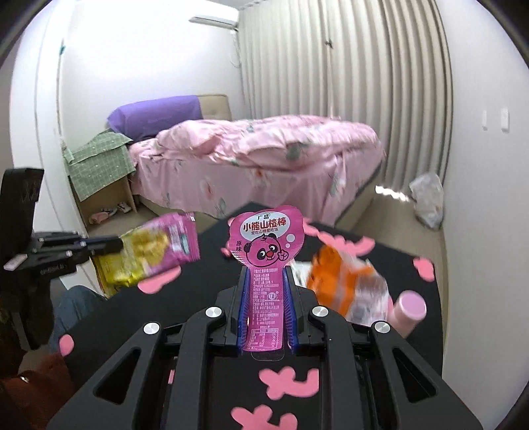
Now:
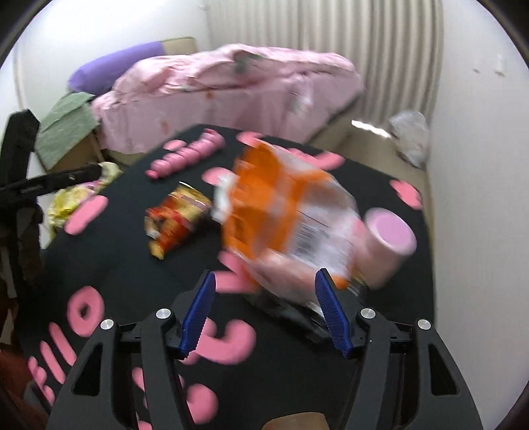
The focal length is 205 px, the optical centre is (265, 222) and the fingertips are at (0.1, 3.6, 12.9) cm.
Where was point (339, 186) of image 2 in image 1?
[379, 276]
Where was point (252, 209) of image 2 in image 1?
[323, 295]
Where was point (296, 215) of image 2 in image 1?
[352, 298]
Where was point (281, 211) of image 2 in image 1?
[342, 296]
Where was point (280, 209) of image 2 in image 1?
[341, 294]
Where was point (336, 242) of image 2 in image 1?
[375, 315]
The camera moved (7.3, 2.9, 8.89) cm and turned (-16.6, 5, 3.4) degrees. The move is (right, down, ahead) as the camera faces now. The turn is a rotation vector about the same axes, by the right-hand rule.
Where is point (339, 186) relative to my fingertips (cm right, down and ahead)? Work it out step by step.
Match in image 1: (379, 276)
Lens distortion: too large to triangulate
Depth ~ 21.0 cm
Right of the camera ~ 8.1 cm
Down from the camera ~ -3.9 cm
From the fingertips = (right, down, depth) - fingertips = (8.1, -3.9, 21.0) - (0.1, 3.6, 12.9) = (8.0, -7.5, 8.1) cm
Would closing now pinch that exact spot? no
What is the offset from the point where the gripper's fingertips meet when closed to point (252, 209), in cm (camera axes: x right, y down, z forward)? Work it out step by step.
Match in image 1: (323, 295)
Lens distortion: too large to triangulate
Depth ~ 19.3 cm
Right of the camera = (x - centre x) * depth / focal length = (252 - 265) * 19.3 / 205 = -1.2 cm
Down from the camera = (y - centre y) * depth / focal length = (209 - 222) * 19.3 / 205 = -1.2 cm
From the fingertips = (right, down, depth) - fingertips = (-1.2, -1.2, 19.3) - (0.1, 3.6, 12.9) = (-1.3, -4.8, 6.4) cm
Would closing now pinch that exact spot? no
